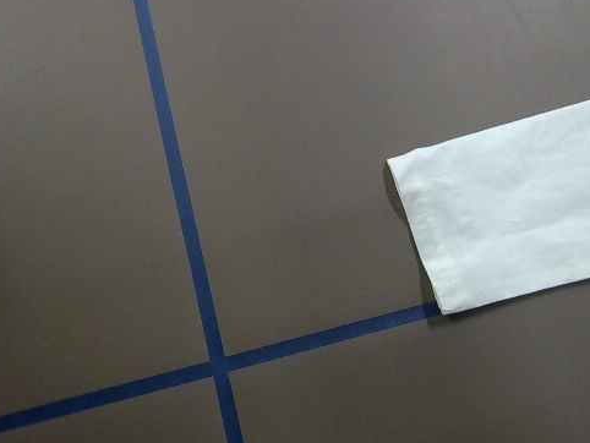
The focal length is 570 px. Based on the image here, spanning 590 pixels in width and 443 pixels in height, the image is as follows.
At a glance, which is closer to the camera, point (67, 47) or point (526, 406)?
point (526, 406)

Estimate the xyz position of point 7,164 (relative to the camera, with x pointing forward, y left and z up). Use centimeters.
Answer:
(40.1, 19.8, 4.0)

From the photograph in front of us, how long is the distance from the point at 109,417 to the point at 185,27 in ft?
0.909

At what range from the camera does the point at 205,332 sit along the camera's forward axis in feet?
1.270

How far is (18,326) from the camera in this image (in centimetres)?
38.4

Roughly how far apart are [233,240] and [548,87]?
0.265m

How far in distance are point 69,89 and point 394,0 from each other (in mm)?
251

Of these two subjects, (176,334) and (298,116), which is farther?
(298,116)

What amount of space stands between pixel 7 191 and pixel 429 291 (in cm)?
29.8

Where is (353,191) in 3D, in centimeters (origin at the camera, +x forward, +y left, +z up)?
(40.6, -4.2, 2.2)

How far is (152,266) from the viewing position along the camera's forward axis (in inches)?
15.47

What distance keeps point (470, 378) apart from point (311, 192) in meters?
0.168

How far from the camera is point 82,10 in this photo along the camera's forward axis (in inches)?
16.61

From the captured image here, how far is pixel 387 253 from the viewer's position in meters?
0.400

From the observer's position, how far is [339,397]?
38.3 cm

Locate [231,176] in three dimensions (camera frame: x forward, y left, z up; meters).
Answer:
(0.405, 0.045, 0.032)

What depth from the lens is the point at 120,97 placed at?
1.351 feet

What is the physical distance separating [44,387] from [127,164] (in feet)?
0.511

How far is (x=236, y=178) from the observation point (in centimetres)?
40.5

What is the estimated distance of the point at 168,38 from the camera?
0.421 metres
